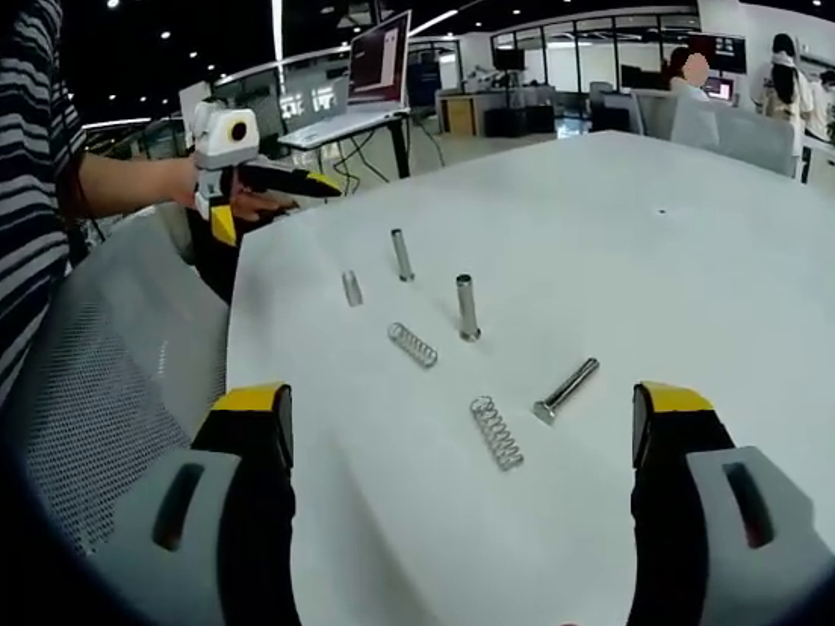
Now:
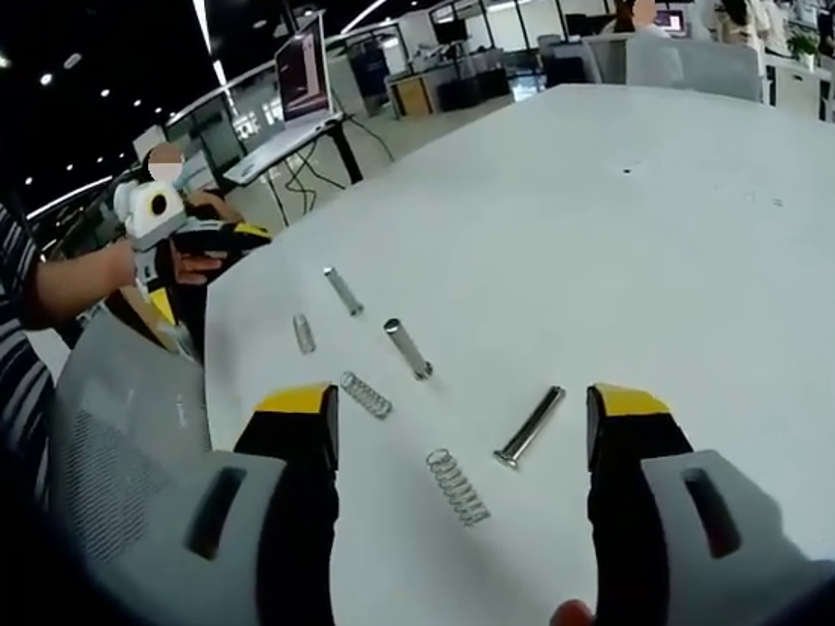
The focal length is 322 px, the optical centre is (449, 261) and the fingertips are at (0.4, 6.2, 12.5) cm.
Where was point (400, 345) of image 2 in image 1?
[463, 302]
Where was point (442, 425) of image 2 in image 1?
[485, 378]
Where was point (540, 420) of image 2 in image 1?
[576, 383]
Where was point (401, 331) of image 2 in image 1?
[469, 289]
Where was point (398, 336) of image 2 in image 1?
[465, 292]
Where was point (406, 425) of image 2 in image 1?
[450, 375]
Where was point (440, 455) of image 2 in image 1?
[484, 402]
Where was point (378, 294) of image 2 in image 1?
[430, 267]
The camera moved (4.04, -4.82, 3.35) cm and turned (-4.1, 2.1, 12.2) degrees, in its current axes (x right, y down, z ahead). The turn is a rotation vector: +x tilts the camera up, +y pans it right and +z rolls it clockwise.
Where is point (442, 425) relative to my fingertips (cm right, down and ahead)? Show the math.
In image 1: (485, 378)
Lens distortion: too large to triangulate
Depth by eye: about 20.0 cm
Right of the camera: about -0.5 cm
Down from the camera: about 11.3 cm
From the fingertips = (right, down, depth) - fingertips = (-0.5, 11.3, 20.0) - (0.4, 6.2, 12.5) = (-0.9, 5.1, 7.5) cm
Between the fingers? no
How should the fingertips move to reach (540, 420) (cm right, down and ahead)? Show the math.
In image 1: (576, 383)
Lens distortion: too large to triangulate
Depth by eye: about 17.9 cm
Right of the camera: about 5.7 cm
Down from the camera: about 10.1 cm
From the fingertips = (right, down, depth) - fingertips = (5.7, 10.1, 17.9) - (0.4, 6.2, 12.5) = (5.3, 3.9, 5.4) cm
Between the fingers? no
